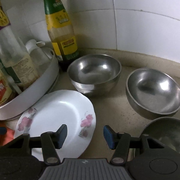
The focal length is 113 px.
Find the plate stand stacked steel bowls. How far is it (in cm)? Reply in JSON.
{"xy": [94, 73], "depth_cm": 24.7}
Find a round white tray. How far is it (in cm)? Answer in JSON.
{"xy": [31, 93], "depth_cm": 22.7}
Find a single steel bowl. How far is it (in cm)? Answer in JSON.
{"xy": [154, 91], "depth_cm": 19.1}
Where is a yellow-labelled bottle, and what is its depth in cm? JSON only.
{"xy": [61, 34], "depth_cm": 24.0}
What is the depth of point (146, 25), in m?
0.20
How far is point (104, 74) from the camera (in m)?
0.24
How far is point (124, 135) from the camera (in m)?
0.09
